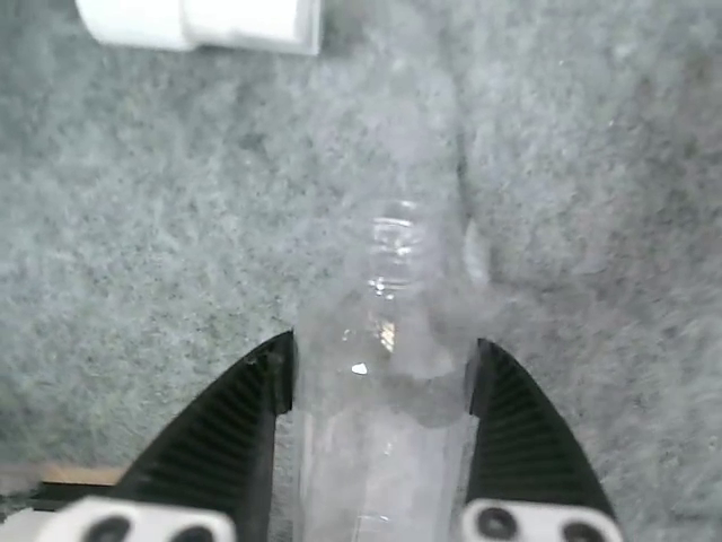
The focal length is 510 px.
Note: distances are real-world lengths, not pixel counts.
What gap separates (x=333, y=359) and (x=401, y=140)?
0.056 metres

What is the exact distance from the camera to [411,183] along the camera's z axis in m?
0.124

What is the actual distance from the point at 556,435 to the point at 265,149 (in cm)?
8.8

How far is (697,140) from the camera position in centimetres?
12.2

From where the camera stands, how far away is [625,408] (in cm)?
15.3

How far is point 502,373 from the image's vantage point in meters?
0.119

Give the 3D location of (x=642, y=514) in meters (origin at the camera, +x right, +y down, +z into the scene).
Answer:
(0.090, 0.081, 0.170)

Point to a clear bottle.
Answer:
[389, 281]

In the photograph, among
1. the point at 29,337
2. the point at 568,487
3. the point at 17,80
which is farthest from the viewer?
the point at 29,337

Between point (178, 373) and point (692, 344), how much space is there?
14.6 cm

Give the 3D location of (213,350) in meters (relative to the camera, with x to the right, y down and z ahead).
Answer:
(-0.044, 0.022, 0.143)

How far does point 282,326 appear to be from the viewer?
137mm

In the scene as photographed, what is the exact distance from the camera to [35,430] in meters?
0.155

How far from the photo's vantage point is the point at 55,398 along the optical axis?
5.89 inches

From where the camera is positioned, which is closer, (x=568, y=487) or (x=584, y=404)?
(x=568, y=487)

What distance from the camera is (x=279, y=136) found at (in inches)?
4.67

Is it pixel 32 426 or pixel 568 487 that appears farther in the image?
pixel 32 426
